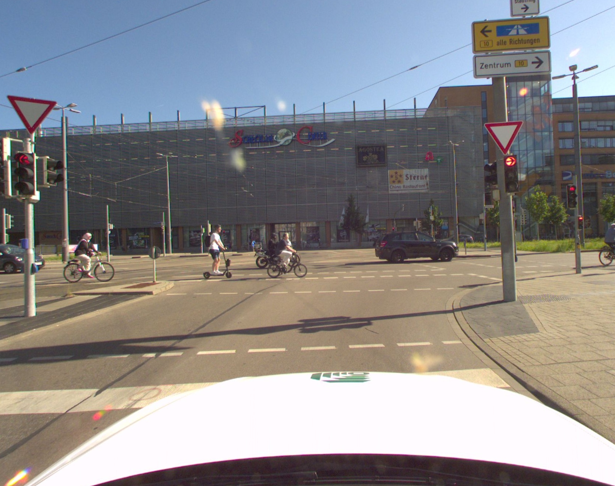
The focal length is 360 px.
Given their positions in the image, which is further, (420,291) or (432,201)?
(432,201)

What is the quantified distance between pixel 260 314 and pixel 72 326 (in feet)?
10.6

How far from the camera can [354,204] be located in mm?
61980

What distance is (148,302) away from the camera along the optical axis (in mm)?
8926

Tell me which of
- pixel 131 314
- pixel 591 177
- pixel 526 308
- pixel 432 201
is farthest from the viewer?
pixel 591 177

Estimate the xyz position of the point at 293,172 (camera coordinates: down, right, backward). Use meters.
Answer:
(-12.29, -2.17, -63.39)

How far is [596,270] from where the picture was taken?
12435 millimetres

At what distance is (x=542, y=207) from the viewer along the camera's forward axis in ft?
133

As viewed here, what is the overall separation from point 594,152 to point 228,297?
78480 millimetres

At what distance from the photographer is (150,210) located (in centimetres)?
6693

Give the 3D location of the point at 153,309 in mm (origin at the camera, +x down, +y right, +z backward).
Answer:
(1415, -3281, -8059)

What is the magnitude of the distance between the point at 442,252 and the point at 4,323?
17653mm

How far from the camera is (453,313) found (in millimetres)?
6966

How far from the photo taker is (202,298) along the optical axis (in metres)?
9.32

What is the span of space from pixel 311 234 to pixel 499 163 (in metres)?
37.6

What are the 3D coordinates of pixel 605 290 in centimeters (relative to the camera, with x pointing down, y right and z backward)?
(110, 704, -794)

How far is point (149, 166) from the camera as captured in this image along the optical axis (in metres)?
67.0

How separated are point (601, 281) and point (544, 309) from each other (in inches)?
195

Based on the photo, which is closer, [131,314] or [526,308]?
[526,308]

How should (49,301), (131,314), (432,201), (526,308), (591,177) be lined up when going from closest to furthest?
(526,308) → (131,314) → (49,301) → (432,201) → (591,177)

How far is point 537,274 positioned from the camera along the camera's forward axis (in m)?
12.4

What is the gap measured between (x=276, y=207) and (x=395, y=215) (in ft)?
68.4

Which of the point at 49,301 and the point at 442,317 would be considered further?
the point at 49,301
